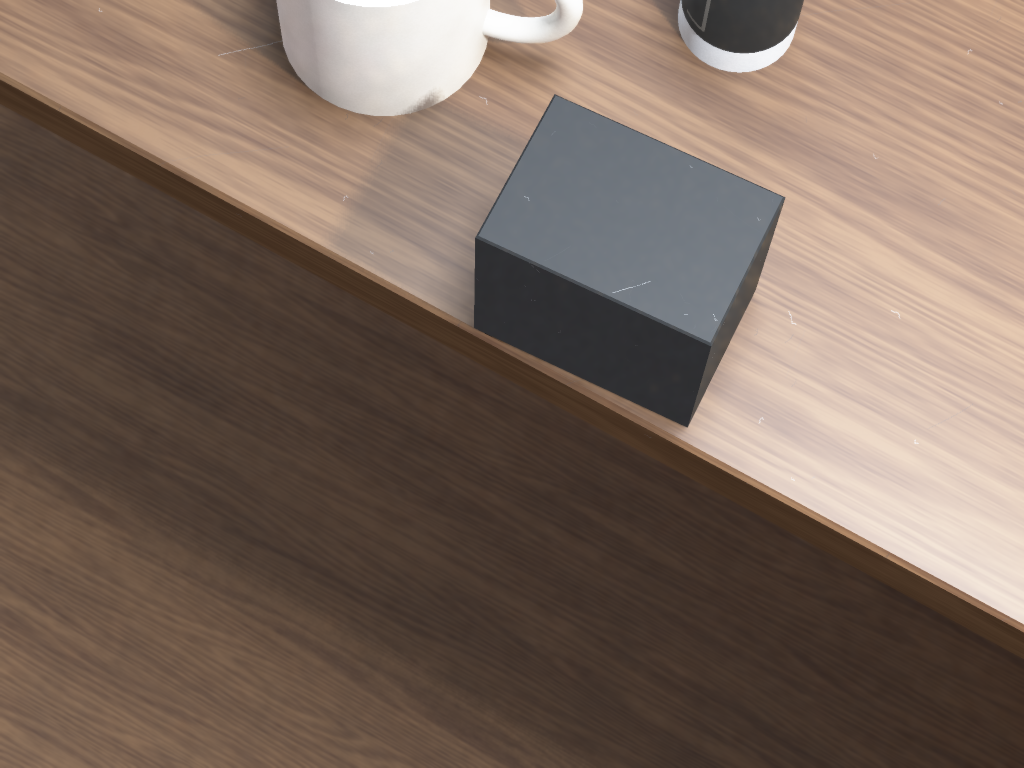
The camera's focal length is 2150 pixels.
> Looking at this photo, what's the depth of the box seen at column 621, row 259? Tell me briefly.
73 centimeters or so.
> Looking at this photo, what's the depth of point column 483, row 526? Tell me briefly.
150 centimeters or so.
> Looking at this photo, what's the depth of point column 841, row 274? Tell me briefly.
81 centimeters or so.
